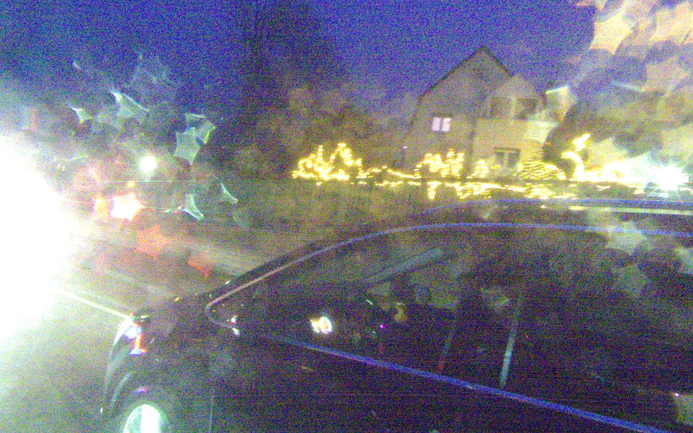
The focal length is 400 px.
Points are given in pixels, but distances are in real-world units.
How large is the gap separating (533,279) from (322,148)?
684 inches

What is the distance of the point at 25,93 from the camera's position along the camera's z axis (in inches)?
265

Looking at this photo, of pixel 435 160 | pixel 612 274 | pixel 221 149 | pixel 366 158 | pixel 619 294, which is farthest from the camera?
pixel 221 149

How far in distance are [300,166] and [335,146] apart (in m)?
2.05

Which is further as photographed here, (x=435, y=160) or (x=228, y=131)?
(x=228, y=131)

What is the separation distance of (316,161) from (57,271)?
38.4ft

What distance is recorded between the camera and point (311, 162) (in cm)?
1889

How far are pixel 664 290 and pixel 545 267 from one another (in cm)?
31

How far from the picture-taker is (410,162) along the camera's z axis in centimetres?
2538

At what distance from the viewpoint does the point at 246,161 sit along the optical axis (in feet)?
115

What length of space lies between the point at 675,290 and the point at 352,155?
671 inches

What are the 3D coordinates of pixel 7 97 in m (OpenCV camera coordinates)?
(-5.50, -1.85, 6.60)

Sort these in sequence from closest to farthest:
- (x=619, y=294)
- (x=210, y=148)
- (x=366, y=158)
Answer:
1. (x=619, y=294)
2. (x=366, y=158)
3. (x=210, y=148)

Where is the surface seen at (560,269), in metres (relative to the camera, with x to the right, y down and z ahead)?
(0.66, 0.16, 1.25)

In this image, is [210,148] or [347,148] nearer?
[347,148]

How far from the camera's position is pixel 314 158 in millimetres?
19183

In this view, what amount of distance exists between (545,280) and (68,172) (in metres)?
87.9

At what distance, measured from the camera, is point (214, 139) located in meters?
38.6

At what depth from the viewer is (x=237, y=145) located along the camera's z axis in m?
36.5

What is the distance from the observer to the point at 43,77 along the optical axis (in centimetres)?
684

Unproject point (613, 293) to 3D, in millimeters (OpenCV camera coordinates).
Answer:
(773, 215, 1166)

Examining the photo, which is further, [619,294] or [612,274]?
[619,294]

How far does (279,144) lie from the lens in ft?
103
